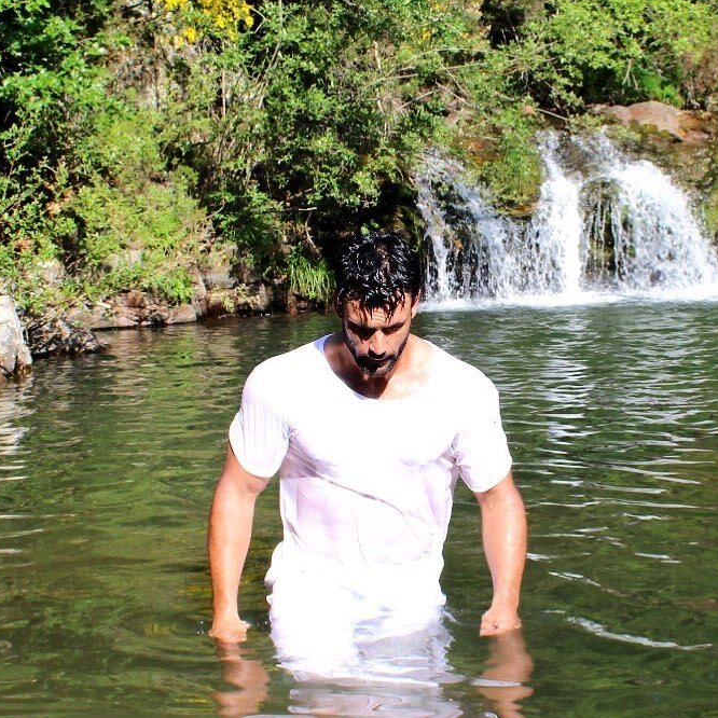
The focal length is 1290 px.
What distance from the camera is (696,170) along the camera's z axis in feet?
81.9

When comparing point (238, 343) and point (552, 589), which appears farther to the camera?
point (238, 343)

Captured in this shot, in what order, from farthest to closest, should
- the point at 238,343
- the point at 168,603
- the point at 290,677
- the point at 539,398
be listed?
1. the point at 238,343
2. the point at 539,398
3. the point at 168,603
4. the point at 290,677

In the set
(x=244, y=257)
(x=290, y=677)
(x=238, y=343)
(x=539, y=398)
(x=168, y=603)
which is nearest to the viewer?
(x=290, y=677)

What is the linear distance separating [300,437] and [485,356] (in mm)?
10548

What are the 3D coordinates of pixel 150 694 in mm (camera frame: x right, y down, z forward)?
(-760, 1223, 4701)

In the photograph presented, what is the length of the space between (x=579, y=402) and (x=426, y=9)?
13994 mm

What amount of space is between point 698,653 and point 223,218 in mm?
18268

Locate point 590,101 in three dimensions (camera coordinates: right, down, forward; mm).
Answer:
(5377, -5978, 29891)

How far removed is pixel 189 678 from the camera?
15.9 ft

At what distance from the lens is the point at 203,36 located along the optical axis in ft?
75.0

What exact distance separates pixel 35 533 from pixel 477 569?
2.63 meters

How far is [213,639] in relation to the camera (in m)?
5.25

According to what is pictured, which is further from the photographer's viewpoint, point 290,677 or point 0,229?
point 0,229

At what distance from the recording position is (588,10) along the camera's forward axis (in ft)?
93.3

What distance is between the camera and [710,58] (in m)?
29.3

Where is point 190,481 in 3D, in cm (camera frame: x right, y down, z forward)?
(-113, 82, 865)

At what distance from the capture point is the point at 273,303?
22845 mm

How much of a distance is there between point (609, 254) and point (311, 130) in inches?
240

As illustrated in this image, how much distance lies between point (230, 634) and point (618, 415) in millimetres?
6642

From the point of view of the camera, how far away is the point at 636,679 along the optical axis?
4.79 metres

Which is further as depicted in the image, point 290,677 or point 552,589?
point 552,589

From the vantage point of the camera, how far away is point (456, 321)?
19.0 metres
